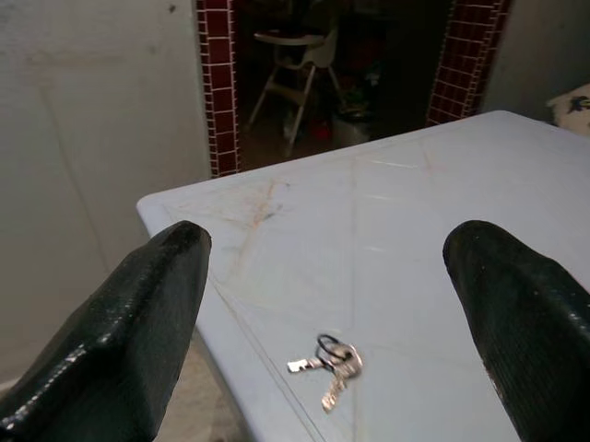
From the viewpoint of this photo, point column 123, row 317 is 6.0 cm away.
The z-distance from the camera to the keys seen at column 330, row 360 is 27.6 cm.
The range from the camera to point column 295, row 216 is 43.8 cm.
